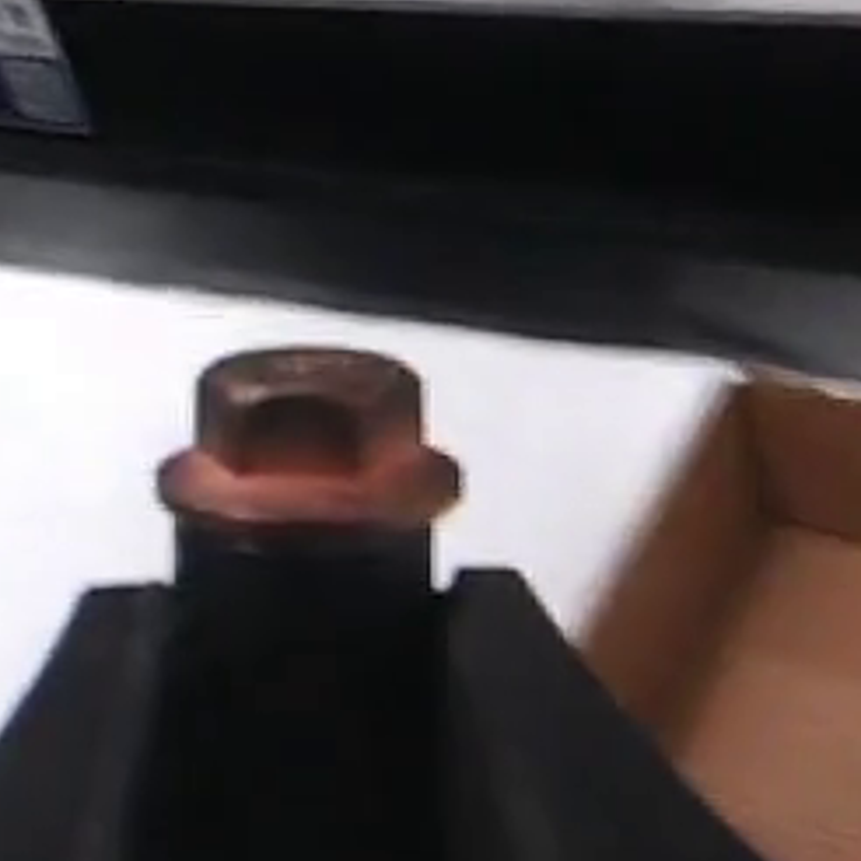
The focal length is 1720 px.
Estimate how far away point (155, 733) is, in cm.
10.8
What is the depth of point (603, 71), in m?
0.553
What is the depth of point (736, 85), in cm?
52.2
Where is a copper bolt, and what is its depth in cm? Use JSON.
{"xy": [313, 442], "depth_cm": 10.7}
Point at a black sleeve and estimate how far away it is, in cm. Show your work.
Pixel: (306, 824)
Edge pixels: (162, 752), (435, 752)
Apparent size = 435 − 162 = 273 px
True size ≈ 1.7 cm
Distance from the camera = focal length × true size ÷ apparent size = 1720 × 1.7 ÷ 273 = 10.7 cm
